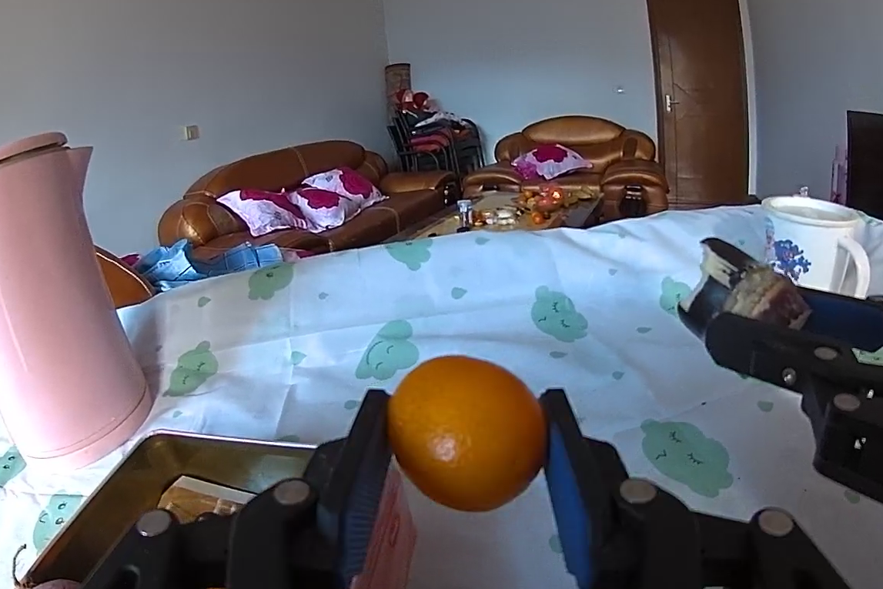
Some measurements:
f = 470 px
<question>Can you tell me if the orange near <467, 429> is right or left of the tall pink kettle in this shot?</question>
<answer>right</answer>
<question>Does sliding the orange near <467, 429> across to the tall pink kettle bring it closer to the camera or take it farther from the camera?</question>
<answer>farther</answer>
<question>Given a maximum jaw aperture of 79 mm, is the orange near <467, 429> narrow enough to be grasped between the jaws? (Y/N)</question>
<answer>Y.</answer>
